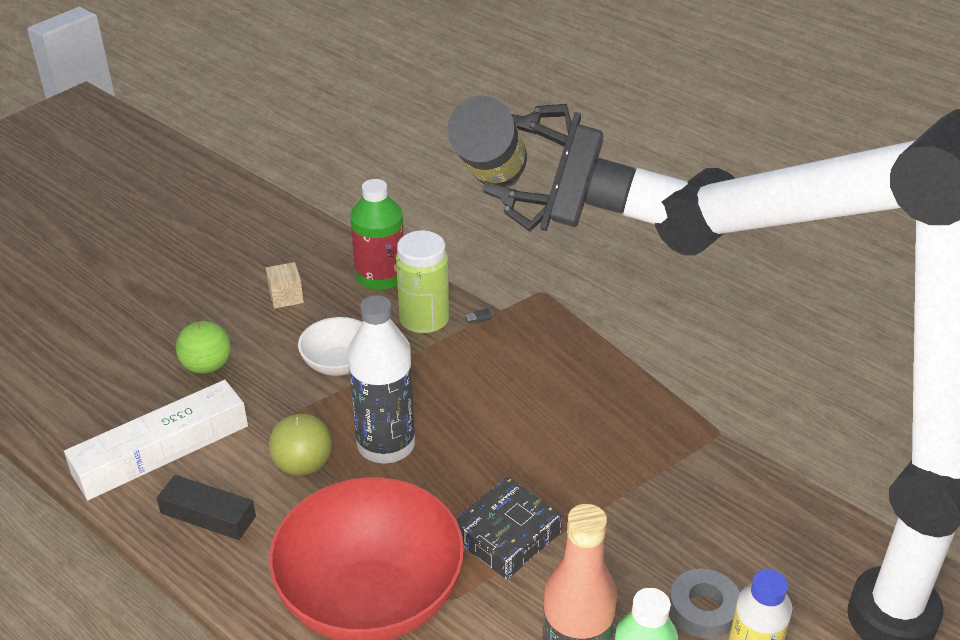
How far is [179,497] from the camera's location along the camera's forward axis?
1223 millimetres

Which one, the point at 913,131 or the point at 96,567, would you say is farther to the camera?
the point at 913,131

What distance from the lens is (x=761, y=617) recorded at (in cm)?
105.3

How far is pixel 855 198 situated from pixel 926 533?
0.972ft

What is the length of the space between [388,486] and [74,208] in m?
0.727

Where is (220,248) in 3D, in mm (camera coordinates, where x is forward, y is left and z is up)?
(1582, 341, 94)

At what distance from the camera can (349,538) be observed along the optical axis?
1.198 meters

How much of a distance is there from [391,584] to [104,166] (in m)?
0.867

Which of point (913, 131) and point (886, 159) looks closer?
point (886, 159)

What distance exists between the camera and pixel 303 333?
1.406 metres

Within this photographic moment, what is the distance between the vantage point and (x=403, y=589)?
1.163 meters

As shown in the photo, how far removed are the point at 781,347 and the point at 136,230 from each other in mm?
1631

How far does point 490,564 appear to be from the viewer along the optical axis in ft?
3.881

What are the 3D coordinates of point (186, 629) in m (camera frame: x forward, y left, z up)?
(2.177, 0.531, -0.560)

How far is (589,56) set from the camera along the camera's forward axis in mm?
3795

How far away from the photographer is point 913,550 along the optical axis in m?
1.042

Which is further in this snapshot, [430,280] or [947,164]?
[430,280]
